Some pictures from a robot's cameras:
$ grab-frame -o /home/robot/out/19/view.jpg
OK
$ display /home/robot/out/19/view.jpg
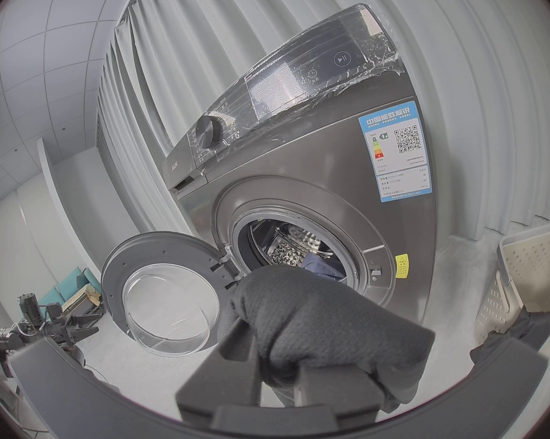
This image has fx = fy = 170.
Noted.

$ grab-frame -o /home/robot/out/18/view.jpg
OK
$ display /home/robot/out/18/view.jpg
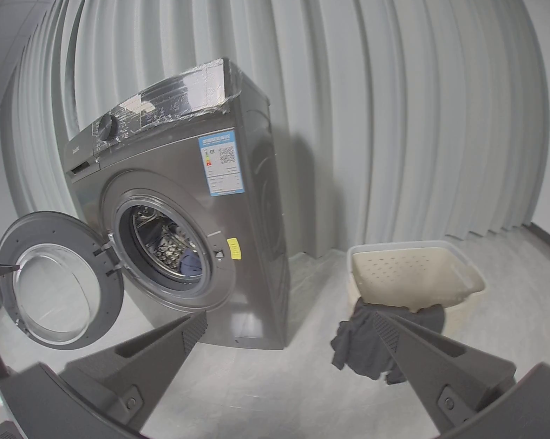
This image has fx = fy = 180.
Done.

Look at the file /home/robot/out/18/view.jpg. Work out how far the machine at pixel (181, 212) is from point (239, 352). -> Approximately 57.4 cm.
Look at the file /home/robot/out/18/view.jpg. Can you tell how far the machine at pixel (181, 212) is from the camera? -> Somewhere near 38.1 cm.
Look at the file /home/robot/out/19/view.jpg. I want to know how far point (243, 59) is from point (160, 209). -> Best guess: 158.7 cm.
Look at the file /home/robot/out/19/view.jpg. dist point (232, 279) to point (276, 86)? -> Around 48.6 cm, point to point.
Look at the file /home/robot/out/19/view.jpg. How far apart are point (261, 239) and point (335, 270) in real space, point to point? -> Somewhere around 28.2 cm.
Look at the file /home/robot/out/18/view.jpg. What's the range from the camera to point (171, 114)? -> Its depth is about 27.0 cm.
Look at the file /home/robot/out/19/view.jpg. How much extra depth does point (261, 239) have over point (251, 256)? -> Roughly 11.1 cm.
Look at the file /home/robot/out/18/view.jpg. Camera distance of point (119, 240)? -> Depth: 45.3 cm.
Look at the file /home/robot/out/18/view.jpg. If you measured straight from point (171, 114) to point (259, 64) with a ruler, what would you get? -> Close to 62.1 cm.
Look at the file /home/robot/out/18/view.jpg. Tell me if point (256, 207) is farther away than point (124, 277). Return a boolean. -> false
